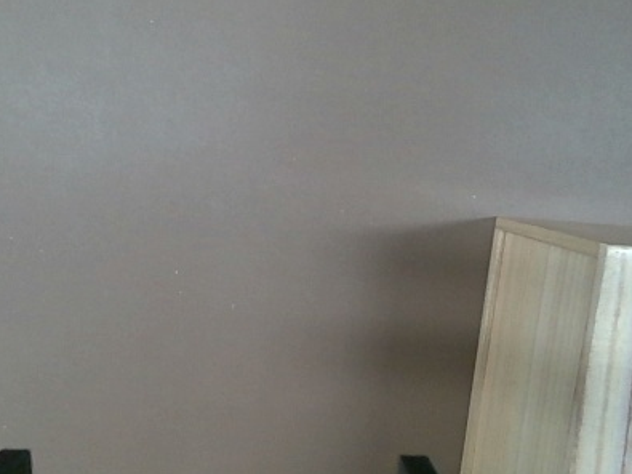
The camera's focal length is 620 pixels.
With the box at (x=600, y=410) as zero, what's the depth of the spot at pixel (x=106, y=37)?
Answer: 15.9 centimetres
Measure the spot at pixel (x=141, y=172) to the box at (x=600, y=410), straight line.
Answer: 43.7 centimetres
How far is the spot at pixel (x=69, y=308) located from the spot at pixel (x=303, y=263)?
Answer: 24.2 centimetres
What's the z-distance of the spot at pixel (x=276, y=453) from the camera?
Answer: 63.7 centimetres
Tell me the distance from the viewpoint to the spot at pixel (x=328, y=220).
Answer: 61.3 centimetres
What's the distance from my viewpoint to the spot at pixel (x=303, y=263)?
Answer: 61.7 centimetres
